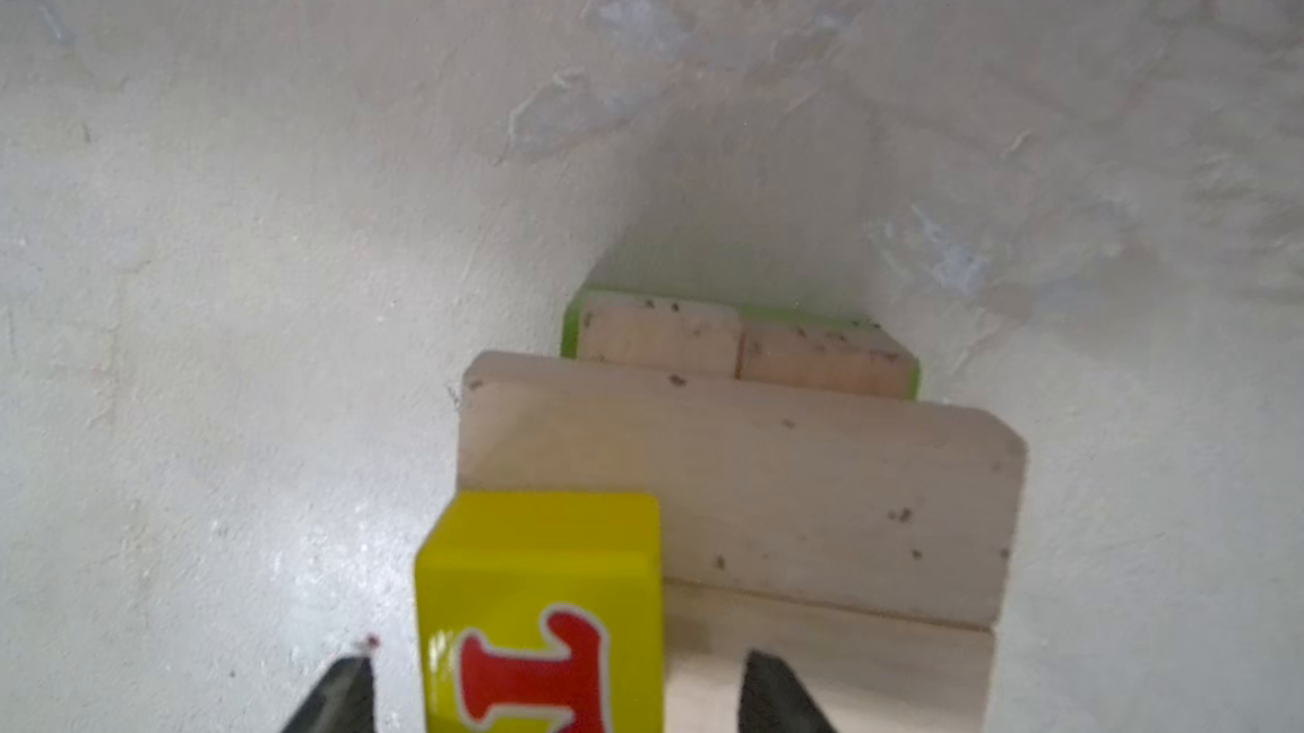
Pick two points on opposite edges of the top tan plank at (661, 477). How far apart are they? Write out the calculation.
Real size ~ 7.4 cm
Edges: (459, 452), (1015, 523)
Apparent size = sqrt((1015 - 459)**2 + (523 - 452)**2) = 561 px
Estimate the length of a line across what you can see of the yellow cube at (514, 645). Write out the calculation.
Real size ~ 2.8 cm
Edges: (420, 645), (662, 645)
Apparent size = 662 - 420 = 242 px
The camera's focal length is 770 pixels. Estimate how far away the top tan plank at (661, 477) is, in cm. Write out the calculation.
Depth = focal length * real size / apparent size = 770 * 7.4 / 561 = 10.2 cm
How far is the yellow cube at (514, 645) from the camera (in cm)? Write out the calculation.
Depth = focal length * real size / apparent size = 770 * 2.8 / 242 = 8.9 cm
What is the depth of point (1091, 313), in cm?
14.9
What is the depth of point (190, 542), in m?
0.184
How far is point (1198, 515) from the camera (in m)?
0.151
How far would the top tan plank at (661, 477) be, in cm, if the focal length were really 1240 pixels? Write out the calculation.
Depth = focal length * real size / apparent size = 1240 * 7.4 / 561 = 16.4 cm
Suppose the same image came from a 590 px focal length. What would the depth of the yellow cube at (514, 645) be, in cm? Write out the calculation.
Depth = focal length * real size / apparent size = 590 * 2.8 / 242 = 6.8 cm
